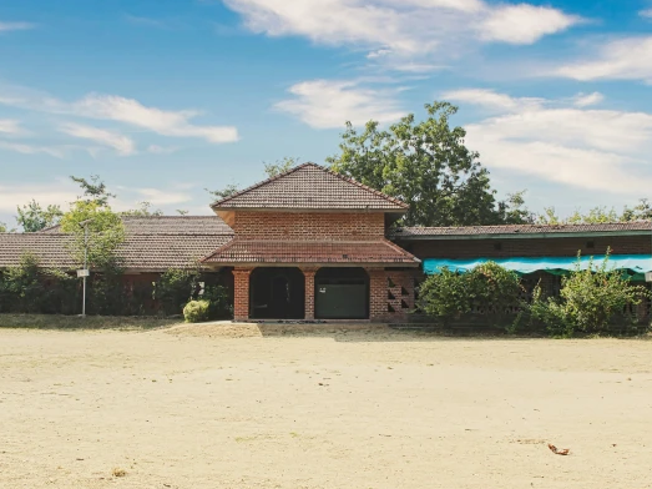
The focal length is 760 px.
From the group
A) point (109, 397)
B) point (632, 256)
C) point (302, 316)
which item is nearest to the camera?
point (109, 397)

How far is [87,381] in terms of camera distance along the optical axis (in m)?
11.8

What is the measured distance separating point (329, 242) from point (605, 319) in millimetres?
8981

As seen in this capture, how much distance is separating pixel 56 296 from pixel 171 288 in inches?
175

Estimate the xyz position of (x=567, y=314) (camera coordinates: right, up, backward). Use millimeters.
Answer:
(7102, -2076, -22386)

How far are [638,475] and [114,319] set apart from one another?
22344 millimetres

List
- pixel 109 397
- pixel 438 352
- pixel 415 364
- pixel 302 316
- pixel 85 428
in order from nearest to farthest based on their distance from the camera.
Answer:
pixel 85 428 < pixel 109 397 < pixel 415 364 < pixel 438 352 < pixel 302 316

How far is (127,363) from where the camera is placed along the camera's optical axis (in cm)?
1460

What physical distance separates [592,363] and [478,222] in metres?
25.5

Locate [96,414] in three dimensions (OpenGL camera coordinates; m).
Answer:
(-2.69, -1.99, -8.73)

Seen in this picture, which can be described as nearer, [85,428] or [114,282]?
[85,428]

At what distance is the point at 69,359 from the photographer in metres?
15.0

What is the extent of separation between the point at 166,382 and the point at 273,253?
42.9 ft

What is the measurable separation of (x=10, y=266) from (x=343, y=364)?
18.4 m

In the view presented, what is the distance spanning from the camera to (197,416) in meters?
8.76

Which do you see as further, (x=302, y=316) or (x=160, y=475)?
(x=302, y=316)

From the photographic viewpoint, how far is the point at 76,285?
28.0m

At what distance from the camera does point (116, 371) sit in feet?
43.6

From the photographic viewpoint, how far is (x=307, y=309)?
2525cm

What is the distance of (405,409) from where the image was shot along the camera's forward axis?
9.44 metres

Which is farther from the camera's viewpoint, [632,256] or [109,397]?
[632,256]

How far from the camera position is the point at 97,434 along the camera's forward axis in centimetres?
758

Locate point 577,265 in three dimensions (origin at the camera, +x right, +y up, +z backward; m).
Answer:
(7.87, -0.65, -23.86)
